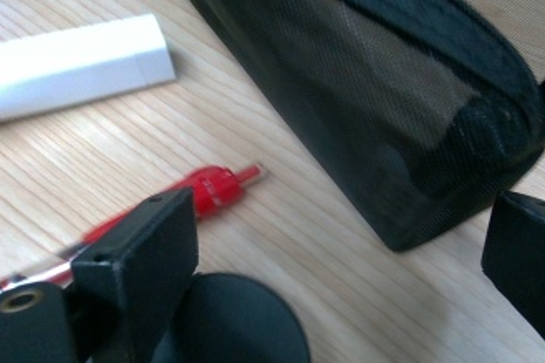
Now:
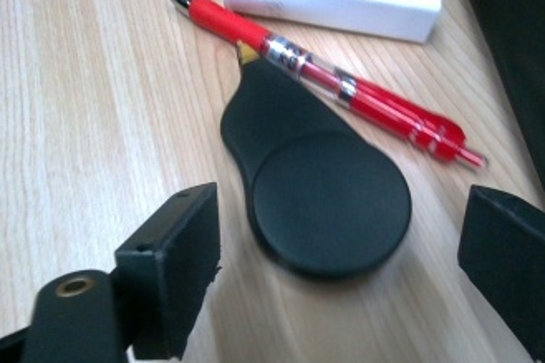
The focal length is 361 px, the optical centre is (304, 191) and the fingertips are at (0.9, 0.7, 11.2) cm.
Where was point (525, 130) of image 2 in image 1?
[297, 126]
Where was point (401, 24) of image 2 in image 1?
[138, 71]
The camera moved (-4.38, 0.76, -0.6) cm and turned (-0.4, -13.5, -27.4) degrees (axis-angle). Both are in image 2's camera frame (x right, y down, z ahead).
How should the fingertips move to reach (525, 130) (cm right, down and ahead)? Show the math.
Match in image 1: (297, 126)
Lens distortion: small
Corrected for the turn = (297, 126) rotated by (0.4, 13.5, 27.4) degrees = (413, 146)
Shift in x = 413 - 525 = -112 px
Pixels from centre = 413 - 304 = 109 px
Depth = (focal length * move right - pixels from centre * move ahead) / shift = (361 * (-4.38) - 109 * (-0.6)) / (-112) = (-1581.18 - (-65.4)) / (-112) = -1515.78 / (-112) = 13.5 cm
Right of the camera = (x - centre x) * depth / focal length = (525 - 304) * 13.5 / 361 = 8.3 cm
Down from the camera = (y - centre y) * depth / focal length = (130 - 191) * 13.5 / 361 = -2.3 cm
Offset = (right, down, depth) - fingertips = (8.3, -2.3, 13.5) - (0.9, 0.7, 11.2) = (7.4, -3.0, 2.3) cm
Between the fingers? no
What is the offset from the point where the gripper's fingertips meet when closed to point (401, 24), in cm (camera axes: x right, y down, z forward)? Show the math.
Match in image 1: (138, 71)
Lens distortion: small
Corrected for the turn = (138, 71) rotated by (0.4, 13.5, 27.4) degrees = (298, 35)
Shift in x = 298 - 401 = -103 px
Pixels from centre = 298 - 304 = -6 px
Depth = (focal length * move right - pixels from centre * move ahead) / shift = (361 * (-4.38) - (-6) * (-0.6)) / (-103) = (-1581.18 - 3.6) / (-103) = -1584.78 / (-103) = 15.4 cm
Right of the camera ≈ 4.2 cm
Down from the camera ≈ -7.2 cm
Offset = (right, down, depth) - fingertips = (4.2, -7.2, 15.4) - (0.9, 0.7, 11.2) = (3.3, -7.9, 4.2) cm
Between the fingers? no
